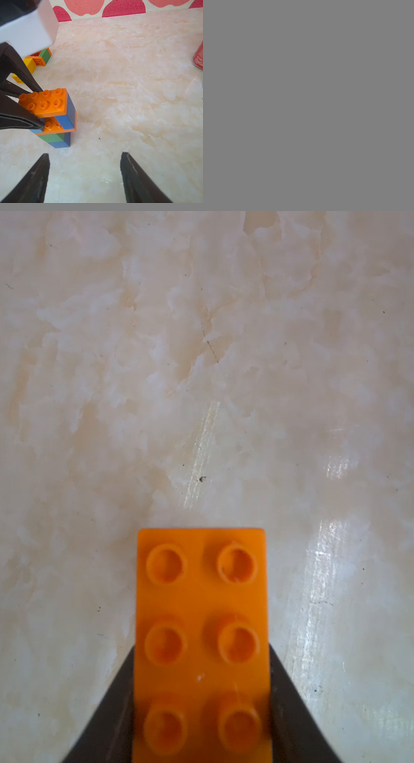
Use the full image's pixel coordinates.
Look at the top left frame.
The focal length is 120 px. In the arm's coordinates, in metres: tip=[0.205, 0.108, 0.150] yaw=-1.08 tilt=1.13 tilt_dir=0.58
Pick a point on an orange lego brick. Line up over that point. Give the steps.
Orange lego brick: at (45, 103)
Going straight down, the gripper lands at: (100, 177)
Offset right in the picture ≈ -0.048 m
Offset up in the picture ≈ 0.059 m
Picture right, in the arm's axes = (cos(yaw), sin(yaw)) = (cos(-1.08), sin(-1.08)) = (0.471, -0.882)
Picture up, in the arm's axes = (-sin(yaw), cos(yaw)) = (0.882, 0.471)
Move = offset right × picture right + offset up × picture up = -0.048 × (0.471, -0.882) + 0.059 × (0.882, 0.471) = (0.029, 0.070) m
Target = tip + move = (0.205, 0.108) + (0.029, 0.070) = (0.234, 0.178) m
Length of the move = √(0.029² + 0.070²) = 0.076 m
Lined up before moving (within 0.02 m)? 0.076 ≥ 0.02, so no
